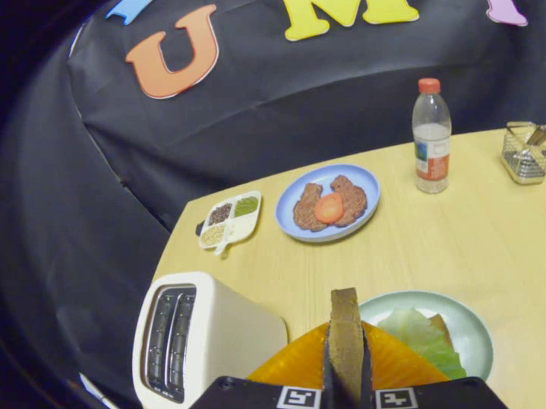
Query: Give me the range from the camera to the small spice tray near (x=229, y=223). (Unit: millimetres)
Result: 544
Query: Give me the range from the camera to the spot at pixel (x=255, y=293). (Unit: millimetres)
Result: 387
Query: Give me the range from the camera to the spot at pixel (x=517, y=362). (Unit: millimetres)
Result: 105
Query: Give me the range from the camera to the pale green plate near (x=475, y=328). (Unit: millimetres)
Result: 168
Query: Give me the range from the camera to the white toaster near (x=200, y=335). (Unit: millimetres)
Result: 178
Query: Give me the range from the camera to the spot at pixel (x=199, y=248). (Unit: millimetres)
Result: 558
